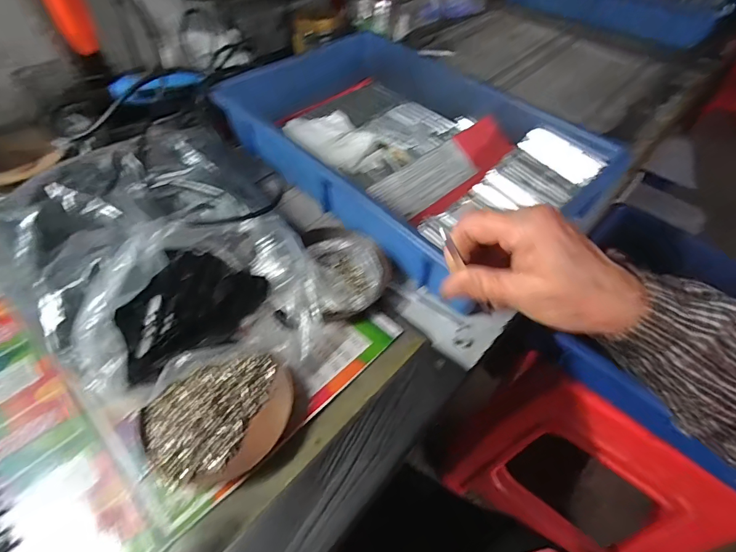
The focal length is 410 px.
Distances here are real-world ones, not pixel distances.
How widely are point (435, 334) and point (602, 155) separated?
0.982 ft

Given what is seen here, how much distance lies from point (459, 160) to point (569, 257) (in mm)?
314

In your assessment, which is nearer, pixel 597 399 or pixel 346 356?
pixel 346 356

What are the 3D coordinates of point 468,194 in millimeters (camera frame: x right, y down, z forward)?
(118, -95, 486)

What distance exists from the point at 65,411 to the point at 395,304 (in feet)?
0.980

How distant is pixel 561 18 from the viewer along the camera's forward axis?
0.930 m

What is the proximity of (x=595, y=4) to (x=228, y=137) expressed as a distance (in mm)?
842

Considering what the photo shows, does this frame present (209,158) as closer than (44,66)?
Yes

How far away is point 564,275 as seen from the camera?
0.780 ft

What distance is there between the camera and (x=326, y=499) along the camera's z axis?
296mm

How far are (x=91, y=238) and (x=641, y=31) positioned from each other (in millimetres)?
1041

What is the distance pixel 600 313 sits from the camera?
239 mm

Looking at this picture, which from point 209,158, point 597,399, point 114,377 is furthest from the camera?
point 597,399

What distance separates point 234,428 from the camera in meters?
0.320

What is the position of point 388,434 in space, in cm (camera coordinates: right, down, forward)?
(1.7, 12.8, 33.3)

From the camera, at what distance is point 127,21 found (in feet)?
1.621

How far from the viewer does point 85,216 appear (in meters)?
0.381

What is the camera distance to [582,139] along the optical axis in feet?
1.617

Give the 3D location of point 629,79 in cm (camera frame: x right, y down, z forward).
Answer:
(50.5, -37.9, 79.9)

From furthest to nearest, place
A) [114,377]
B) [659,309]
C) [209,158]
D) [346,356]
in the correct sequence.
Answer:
[209,158]
[346,356]
[114,377]
[659,309]

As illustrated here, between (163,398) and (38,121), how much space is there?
0.452 metres

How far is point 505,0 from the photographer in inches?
38.81
